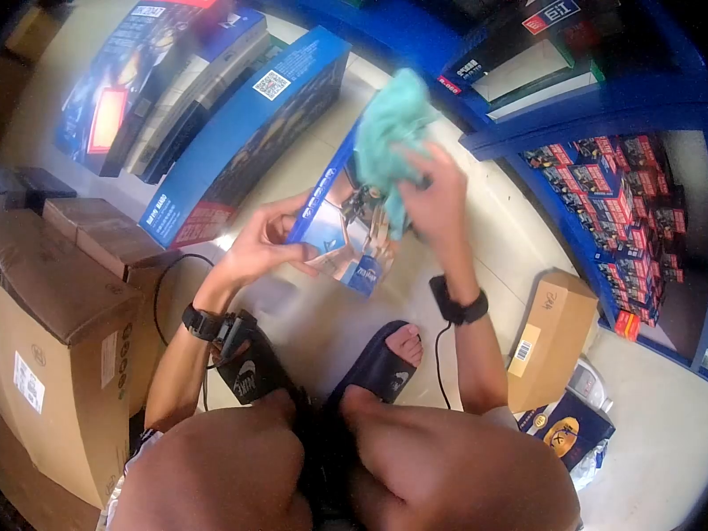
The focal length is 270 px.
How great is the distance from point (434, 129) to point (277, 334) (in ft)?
1.673

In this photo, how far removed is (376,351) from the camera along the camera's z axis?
1.693 feet

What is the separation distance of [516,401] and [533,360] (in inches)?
5.09

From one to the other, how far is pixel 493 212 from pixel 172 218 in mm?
598

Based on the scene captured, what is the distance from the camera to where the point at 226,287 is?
0.301 meters

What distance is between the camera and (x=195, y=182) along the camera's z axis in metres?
0.271

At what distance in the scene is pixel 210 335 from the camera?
307 mm

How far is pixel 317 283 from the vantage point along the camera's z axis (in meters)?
0.501

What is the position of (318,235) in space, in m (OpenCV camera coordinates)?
(-0.042, -0.035, 0.322)

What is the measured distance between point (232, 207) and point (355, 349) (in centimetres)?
35.7

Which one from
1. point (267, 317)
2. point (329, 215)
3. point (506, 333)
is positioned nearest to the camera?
point (329, 215)

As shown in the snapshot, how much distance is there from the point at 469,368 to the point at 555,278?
0.405 m

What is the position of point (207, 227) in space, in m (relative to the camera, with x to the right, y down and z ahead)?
(-0.228, -0.061, 0.379)

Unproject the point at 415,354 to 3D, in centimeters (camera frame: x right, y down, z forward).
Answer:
(12.5, 17.7, 52.0)

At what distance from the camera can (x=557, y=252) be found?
60.1 centimetres

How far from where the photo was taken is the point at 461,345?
0.361 meters

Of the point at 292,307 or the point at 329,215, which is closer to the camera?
the point at 329,215

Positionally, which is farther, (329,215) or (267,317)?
(267,317)

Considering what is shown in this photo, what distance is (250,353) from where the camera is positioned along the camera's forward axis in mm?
457

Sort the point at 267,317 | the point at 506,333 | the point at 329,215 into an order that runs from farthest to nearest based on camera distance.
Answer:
the point at 506,333 > the point at 267,317 > the point at 329,215

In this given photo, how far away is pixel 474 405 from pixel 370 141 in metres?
0.399

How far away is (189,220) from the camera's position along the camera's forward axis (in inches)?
11.58
